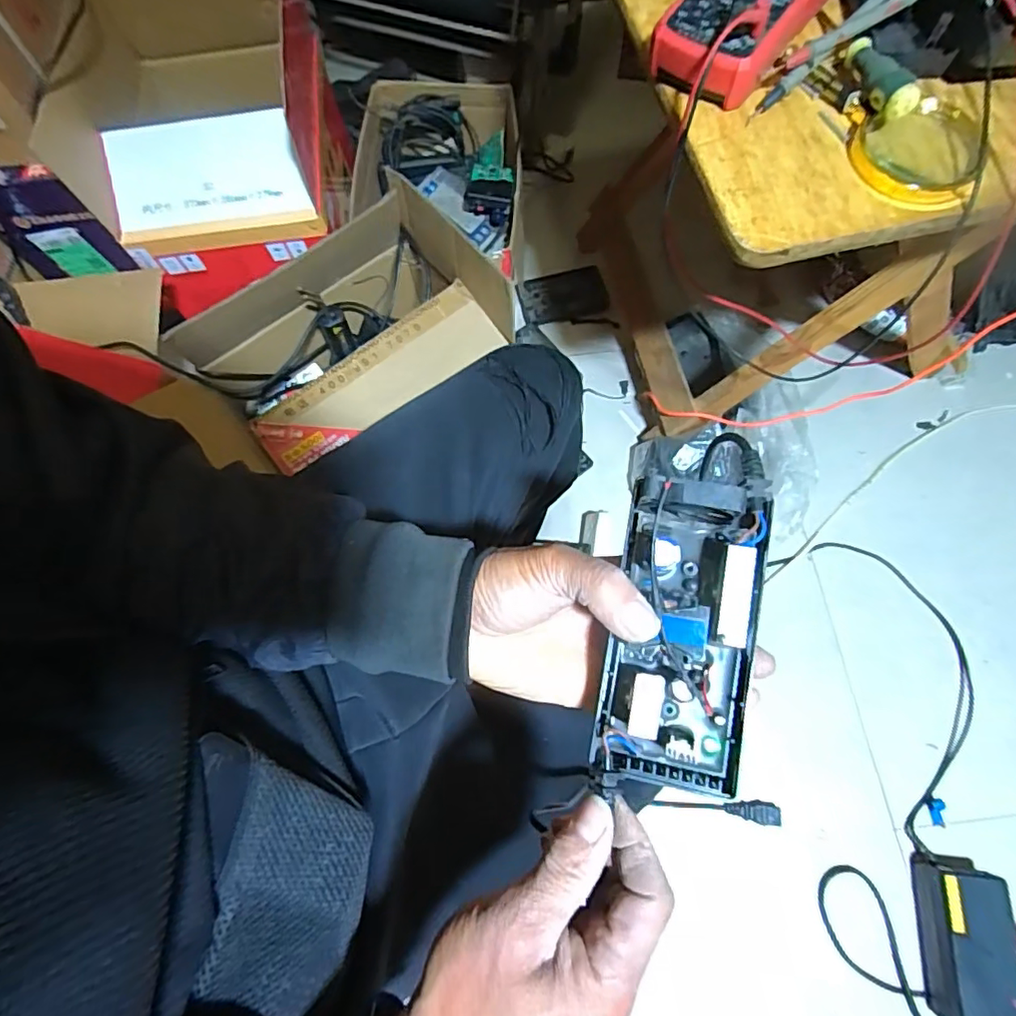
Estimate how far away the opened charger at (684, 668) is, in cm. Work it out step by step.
Edges: (701, 479), (661, 786)
Physical size ~ 15.8 cm
Apparent size = sqrt((701 - 661)**2 + (786 - 479)**2) = 310 px
Focal length ~ 560 px
Distance from the camera = focal length * physical size / apparent size = 560 * 15.8 / 310 = 28.5 cm
